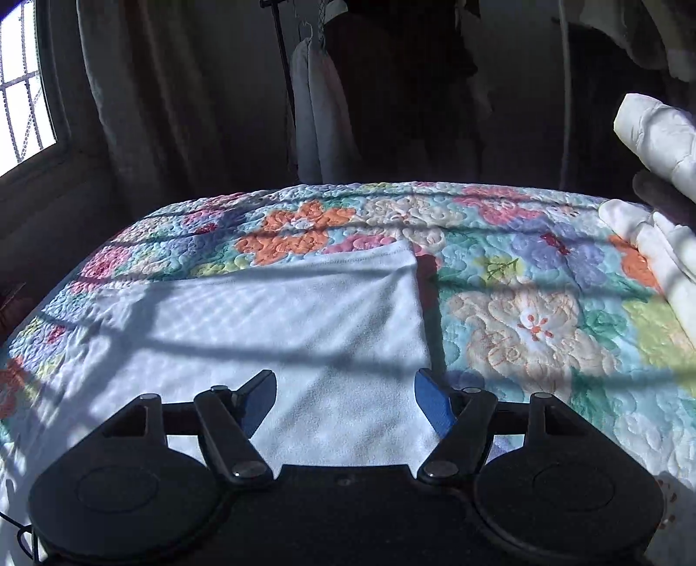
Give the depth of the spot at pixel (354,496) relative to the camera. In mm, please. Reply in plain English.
Roughly 52 mm.

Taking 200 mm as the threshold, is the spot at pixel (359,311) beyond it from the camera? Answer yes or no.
yes

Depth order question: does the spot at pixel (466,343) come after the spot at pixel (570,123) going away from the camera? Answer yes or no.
no

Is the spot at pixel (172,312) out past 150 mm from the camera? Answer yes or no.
yes

